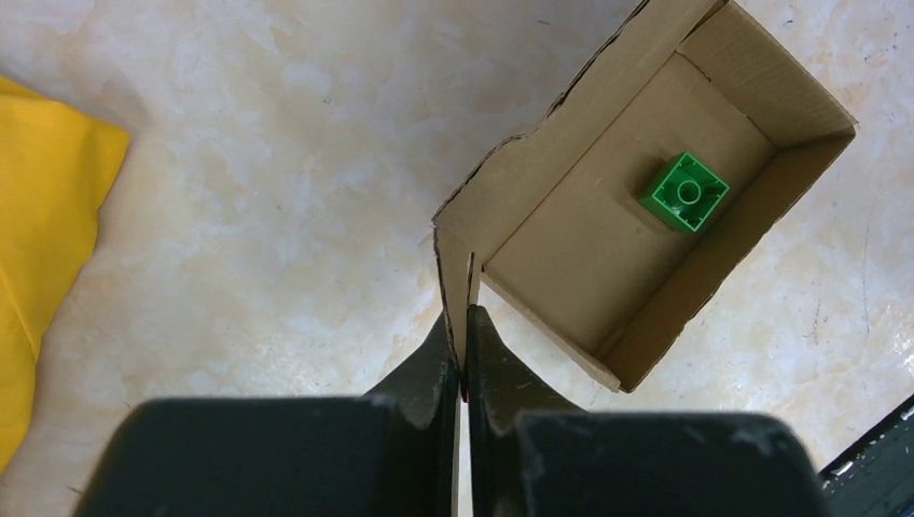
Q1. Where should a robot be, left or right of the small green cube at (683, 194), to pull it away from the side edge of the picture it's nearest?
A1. Left.

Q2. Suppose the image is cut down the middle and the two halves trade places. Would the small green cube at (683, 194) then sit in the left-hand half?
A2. Yes.

